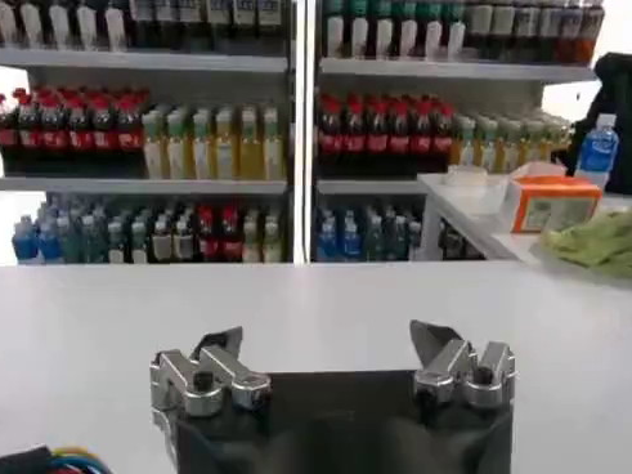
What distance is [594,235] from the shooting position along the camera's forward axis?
0.656 m

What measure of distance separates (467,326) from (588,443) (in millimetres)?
173

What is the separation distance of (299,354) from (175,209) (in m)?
1.198

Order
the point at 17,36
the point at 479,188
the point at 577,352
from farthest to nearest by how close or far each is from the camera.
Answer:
the point at 17,36
the point at 479,188
the point at 577,352

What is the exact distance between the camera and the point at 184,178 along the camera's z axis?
1.329m

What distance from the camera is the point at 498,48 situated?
130.8 centimetres

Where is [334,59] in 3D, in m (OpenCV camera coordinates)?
(0.051, -0.500, 1.213)

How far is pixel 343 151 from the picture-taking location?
1345 mm

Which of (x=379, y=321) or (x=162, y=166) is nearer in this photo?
(x=379, y=321)

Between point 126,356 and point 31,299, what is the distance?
0.189 meters

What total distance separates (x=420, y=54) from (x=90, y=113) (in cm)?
100.6

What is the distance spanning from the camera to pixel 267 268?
2.017ft

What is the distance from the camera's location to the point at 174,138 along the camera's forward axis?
1296 millimetres

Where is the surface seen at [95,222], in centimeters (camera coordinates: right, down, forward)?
(-70.7, -4.7, 136.6)

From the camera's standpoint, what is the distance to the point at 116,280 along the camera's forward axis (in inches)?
22.32

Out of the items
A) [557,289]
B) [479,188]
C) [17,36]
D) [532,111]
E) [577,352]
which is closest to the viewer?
[577,352]

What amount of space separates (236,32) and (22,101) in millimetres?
677

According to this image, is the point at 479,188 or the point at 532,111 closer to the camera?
the point at 479,188

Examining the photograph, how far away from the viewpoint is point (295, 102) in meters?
1.141

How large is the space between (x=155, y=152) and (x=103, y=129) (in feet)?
0.523

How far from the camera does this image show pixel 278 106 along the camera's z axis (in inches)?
63.47

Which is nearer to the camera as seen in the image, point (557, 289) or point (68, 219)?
point (557, 289)

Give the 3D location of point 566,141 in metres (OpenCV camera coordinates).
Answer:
(0.823, -0.313, 1.385)
